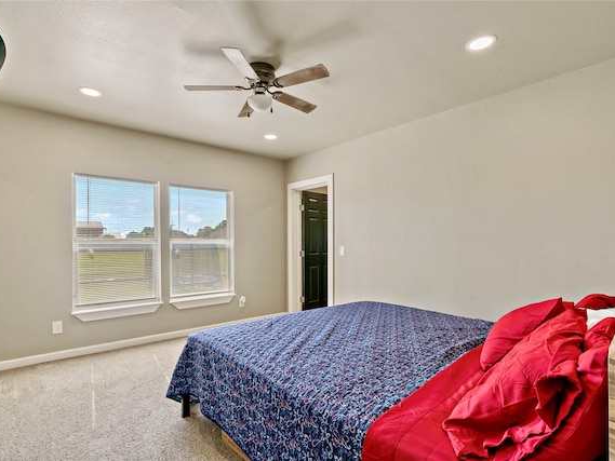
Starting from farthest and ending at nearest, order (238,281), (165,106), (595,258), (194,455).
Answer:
(238,281), (165,106), (595,258), (194,455)

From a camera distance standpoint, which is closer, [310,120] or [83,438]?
[83,438]

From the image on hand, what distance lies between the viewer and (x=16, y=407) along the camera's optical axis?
2.36m

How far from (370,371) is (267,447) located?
22.6 inches

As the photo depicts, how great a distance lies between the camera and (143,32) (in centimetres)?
204

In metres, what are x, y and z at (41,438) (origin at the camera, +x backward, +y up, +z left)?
(-2.00, -1.30, 1.65)

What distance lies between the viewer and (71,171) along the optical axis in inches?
135

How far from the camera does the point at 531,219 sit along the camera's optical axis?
2.86 m

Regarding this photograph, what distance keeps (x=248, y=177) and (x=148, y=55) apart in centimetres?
267

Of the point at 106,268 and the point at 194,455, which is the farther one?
the point at 106,268

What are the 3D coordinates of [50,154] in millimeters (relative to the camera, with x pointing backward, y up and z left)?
(-3321, 779, 2653)

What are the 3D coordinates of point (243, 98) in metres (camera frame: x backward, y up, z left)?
(-3.01, 1.21, 0.59)

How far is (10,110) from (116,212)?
52.3 inches

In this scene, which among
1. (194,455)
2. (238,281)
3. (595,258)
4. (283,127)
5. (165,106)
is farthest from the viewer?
(238,281)

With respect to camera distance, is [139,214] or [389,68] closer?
[389,68]

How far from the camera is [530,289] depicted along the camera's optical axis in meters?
2.85

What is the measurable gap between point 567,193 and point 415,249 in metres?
1.41

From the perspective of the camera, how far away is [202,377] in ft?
6.57

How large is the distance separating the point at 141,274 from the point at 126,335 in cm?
71

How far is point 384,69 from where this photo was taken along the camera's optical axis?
8.40 ft

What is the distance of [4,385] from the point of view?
2.71 metres

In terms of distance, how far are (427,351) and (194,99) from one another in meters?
2.79

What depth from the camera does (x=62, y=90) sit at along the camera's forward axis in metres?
2.79
